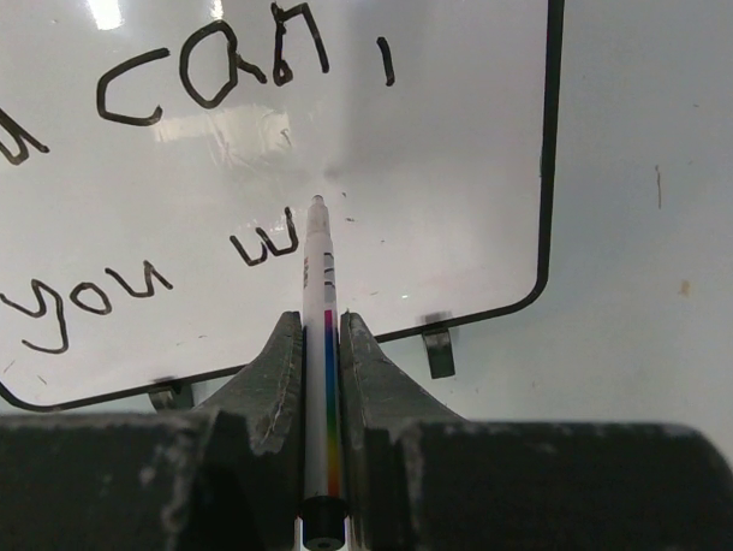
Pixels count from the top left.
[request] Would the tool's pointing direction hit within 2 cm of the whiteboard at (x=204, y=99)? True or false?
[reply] false
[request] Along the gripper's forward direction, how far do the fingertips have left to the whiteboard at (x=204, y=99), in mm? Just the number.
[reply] 82
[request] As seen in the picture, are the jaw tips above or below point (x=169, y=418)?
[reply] above
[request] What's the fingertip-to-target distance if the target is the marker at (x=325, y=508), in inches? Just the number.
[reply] 3
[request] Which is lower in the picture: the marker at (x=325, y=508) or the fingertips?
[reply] the marker at (x=325, y=508)
